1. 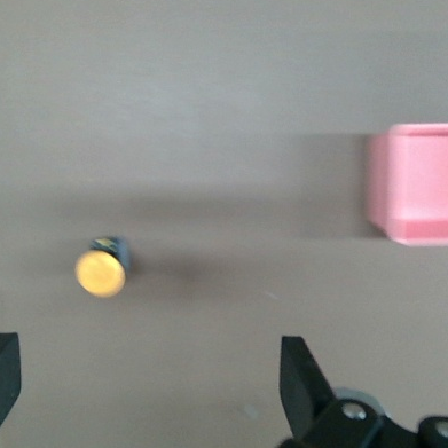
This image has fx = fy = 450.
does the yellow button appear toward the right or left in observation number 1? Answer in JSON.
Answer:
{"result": "left"}
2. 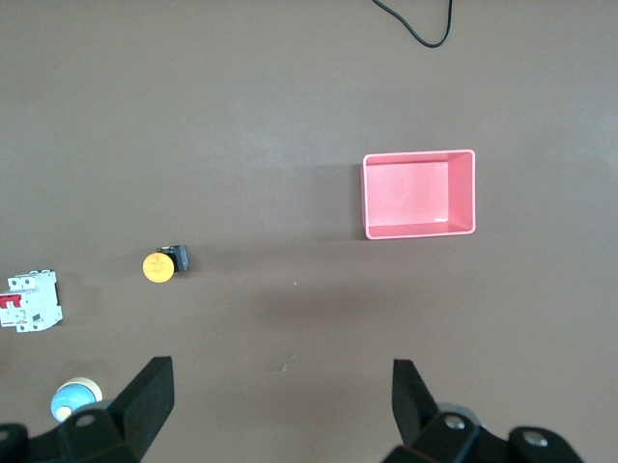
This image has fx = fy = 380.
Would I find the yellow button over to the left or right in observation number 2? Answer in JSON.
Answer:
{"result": "left"}
